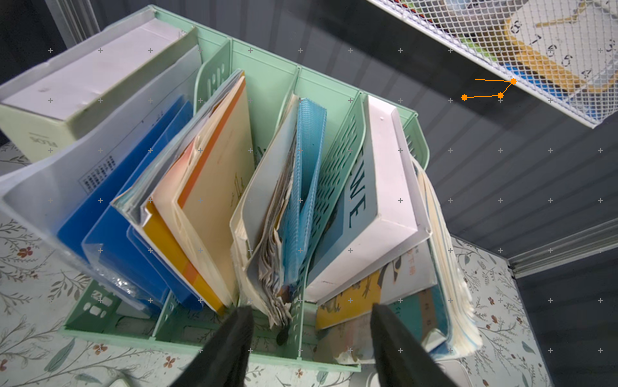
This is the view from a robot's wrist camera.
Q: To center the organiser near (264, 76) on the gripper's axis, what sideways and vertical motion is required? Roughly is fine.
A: Left by 5 cm / up by 9 cm.
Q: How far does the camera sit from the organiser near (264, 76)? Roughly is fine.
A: 27 cm.
